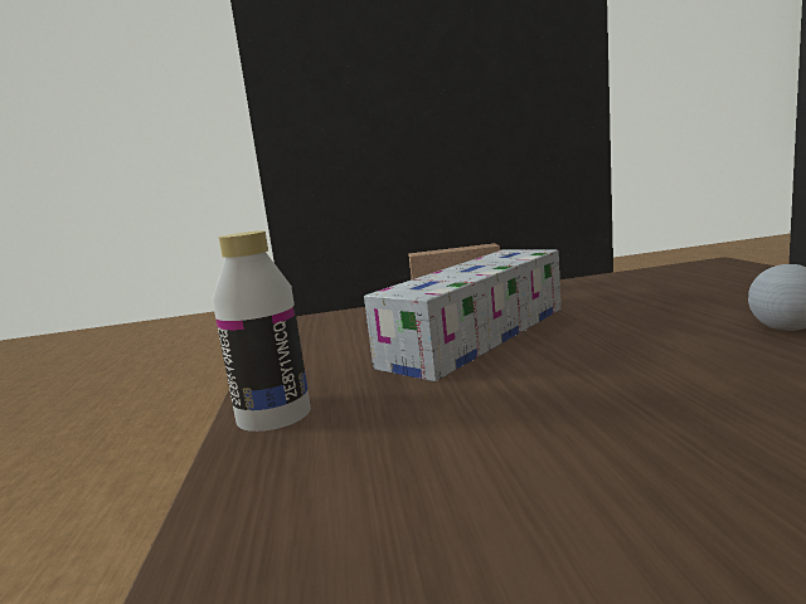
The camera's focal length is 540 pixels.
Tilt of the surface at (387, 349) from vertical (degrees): 0 degrees
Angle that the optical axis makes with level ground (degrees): 13 degrees
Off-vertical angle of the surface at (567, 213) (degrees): 0 degrees
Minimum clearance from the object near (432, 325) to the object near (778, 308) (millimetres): 168 mm
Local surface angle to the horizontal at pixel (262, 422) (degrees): 90 degrees
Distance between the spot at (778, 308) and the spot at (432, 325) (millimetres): 266 mm
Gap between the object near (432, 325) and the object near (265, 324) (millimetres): 71 mm
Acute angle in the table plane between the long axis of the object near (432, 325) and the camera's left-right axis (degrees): 49 degrees
